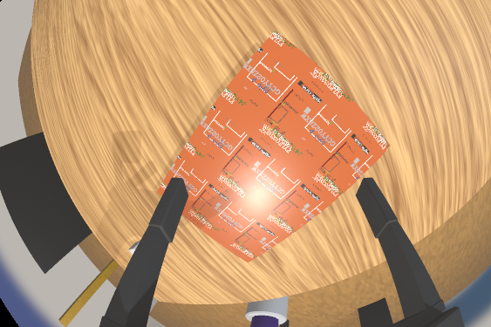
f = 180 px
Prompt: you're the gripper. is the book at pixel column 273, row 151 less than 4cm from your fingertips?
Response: no

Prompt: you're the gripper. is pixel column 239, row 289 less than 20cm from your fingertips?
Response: no

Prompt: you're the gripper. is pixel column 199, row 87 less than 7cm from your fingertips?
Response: no

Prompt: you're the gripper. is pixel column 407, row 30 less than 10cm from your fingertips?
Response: no

